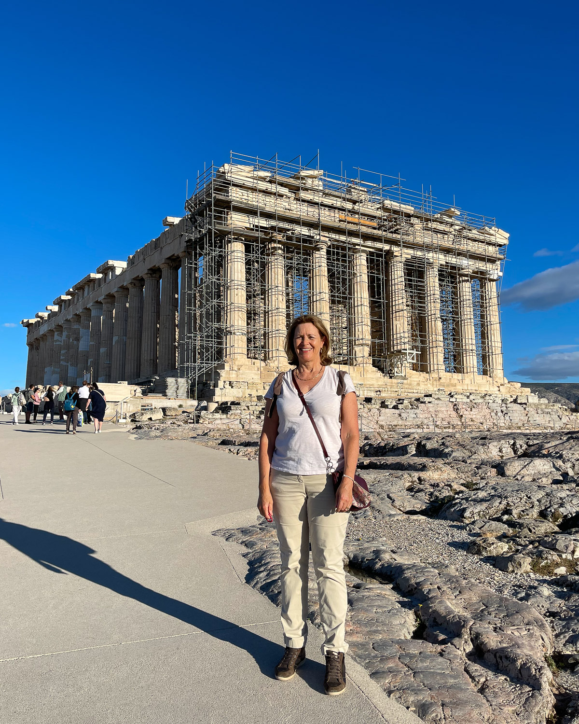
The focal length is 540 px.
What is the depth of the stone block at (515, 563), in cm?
435.2
